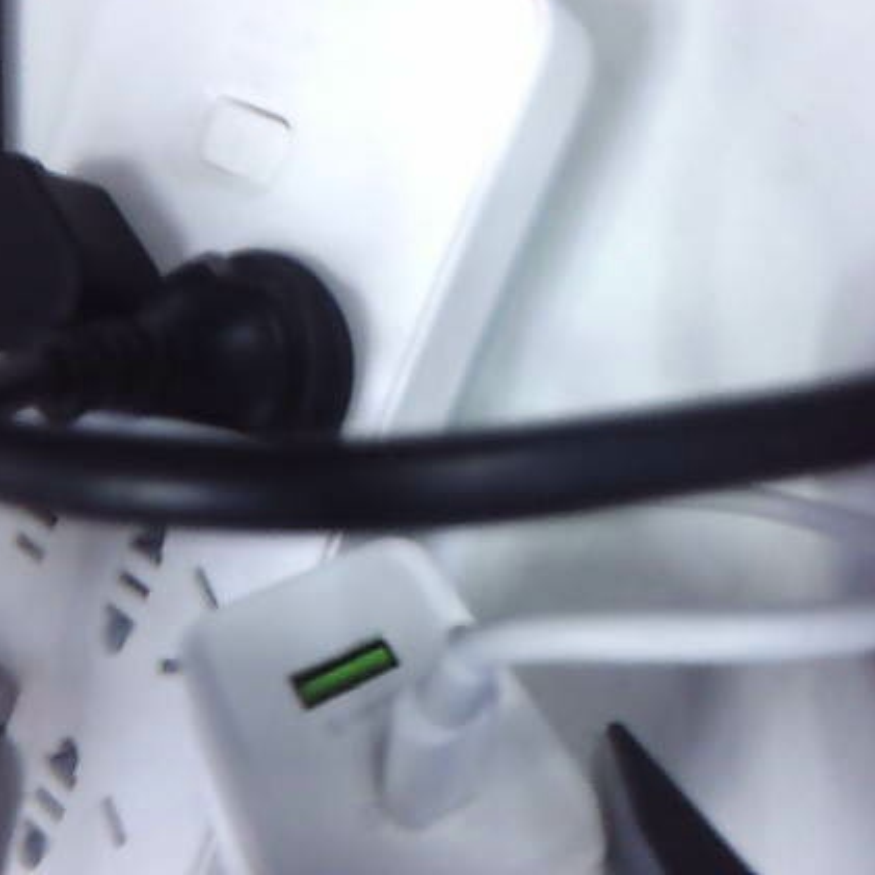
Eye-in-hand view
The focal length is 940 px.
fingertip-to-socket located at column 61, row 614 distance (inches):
3.3
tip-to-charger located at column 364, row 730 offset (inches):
right 0.2, then up 0.0, then forward 0.0
